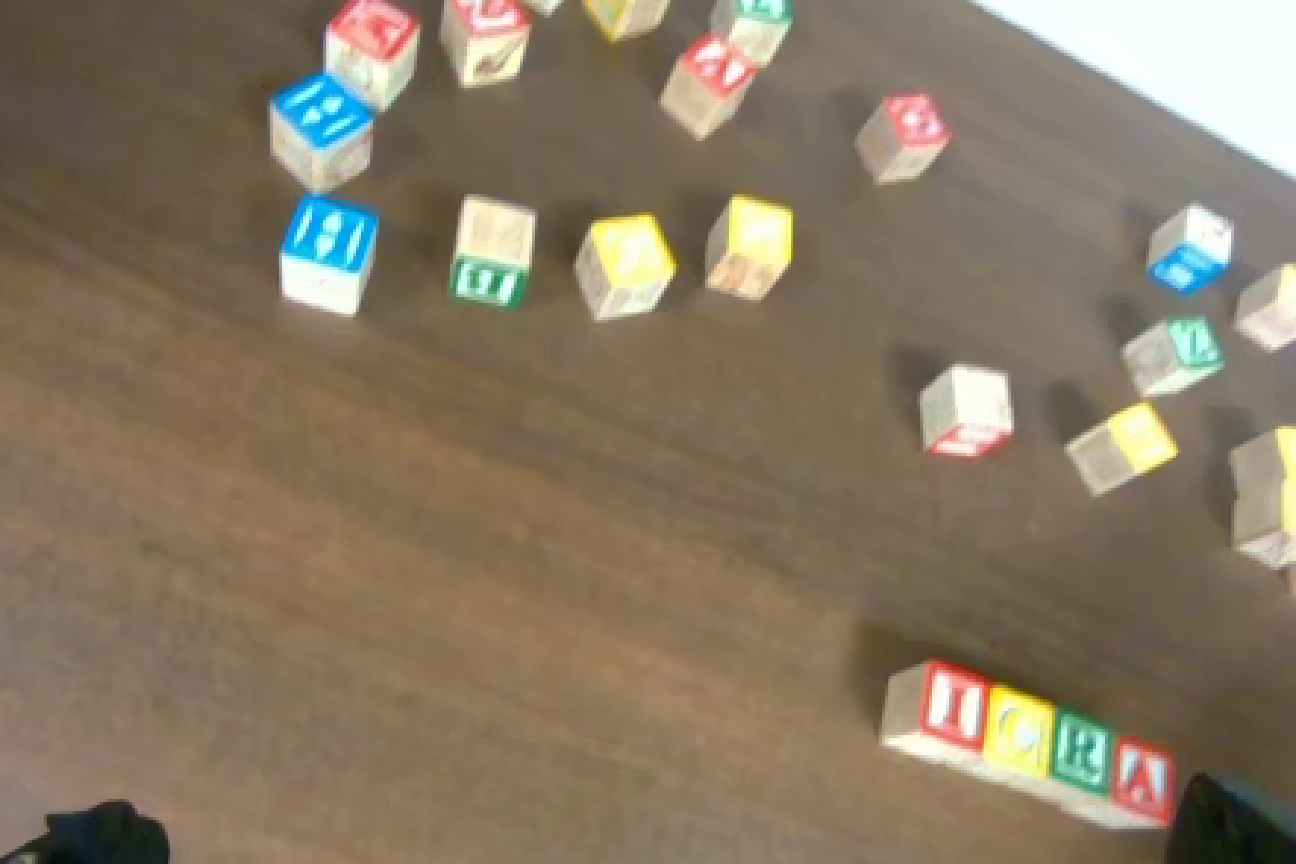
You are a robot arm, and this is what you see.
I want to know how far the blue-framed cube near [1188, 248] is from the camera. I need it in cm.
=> It's about 53.3 centimeters away.
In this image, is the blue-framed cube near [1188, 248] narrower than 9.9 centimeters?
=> yes
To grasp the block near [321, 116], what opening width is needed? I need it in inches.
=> Best guess: 1.7 inches.
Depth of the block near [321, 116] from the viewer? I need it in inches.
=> Roughly 15.1 inches.
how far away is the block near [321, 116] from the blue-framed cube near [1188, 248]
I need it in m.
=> 0.462 meters or so.
